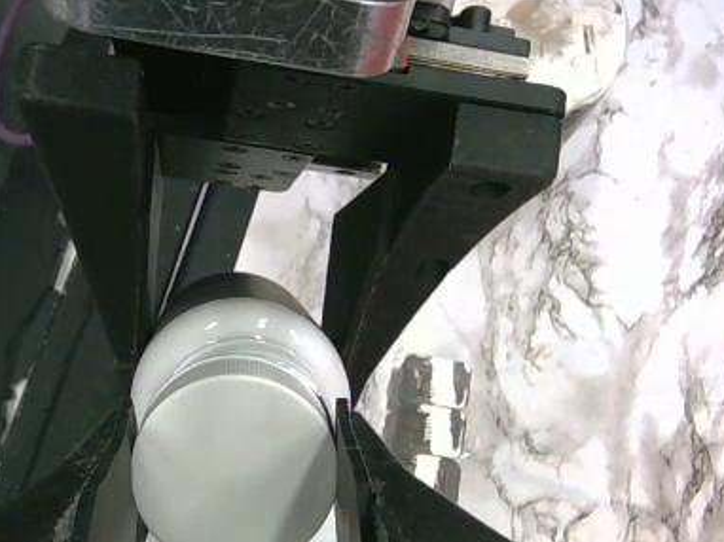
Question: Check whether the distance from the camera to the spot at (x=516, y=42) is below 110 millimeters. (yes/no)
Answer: No.

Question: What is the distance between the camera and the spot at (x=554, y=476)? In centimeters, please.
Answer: Roughly 45.2 centimeters.

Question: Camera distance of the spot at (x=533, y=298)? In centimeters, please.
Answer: 48.9 centimeters from the camera.

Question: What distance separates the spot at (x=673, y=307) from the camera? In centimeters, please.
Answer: The depth is 50.0 centimeters.

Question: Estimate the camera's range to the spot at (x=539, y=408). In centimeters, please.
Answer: About 46.5 centimeters.

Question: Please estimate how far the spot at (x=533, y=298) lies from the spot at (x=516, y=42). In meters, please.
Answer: Roughly 0.353 meters in a straight line.

